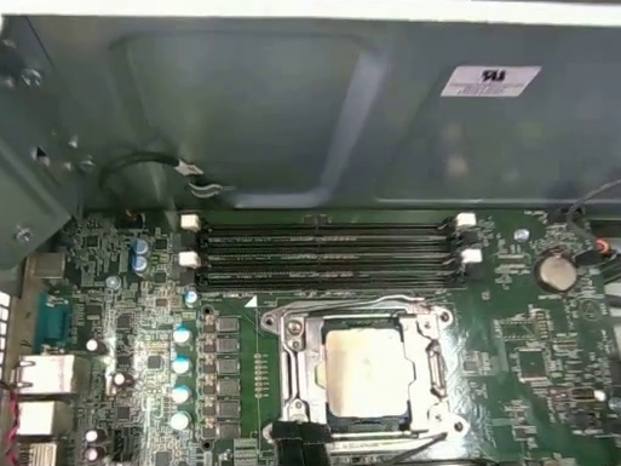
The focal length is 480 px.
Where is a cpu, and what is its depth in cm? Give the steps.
Location: (368, 372)
Endpoints: (368, 327), (370, 417)
Span in pixels = √((370 - 368)² + (417 - 327)²) = 90 px
Actual span ≈ 4.5 cm
Distance = focal length × actual span / span in pixels = 480 × 4.5 / 90 = 24.0 cm
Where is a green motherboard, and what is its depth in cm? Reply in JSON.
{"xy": [563, 377], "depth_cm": 25.5}
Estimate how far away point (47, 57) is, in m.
0.15
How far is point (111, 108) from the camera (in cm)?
18.3
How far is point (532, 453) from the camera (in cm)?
24.3
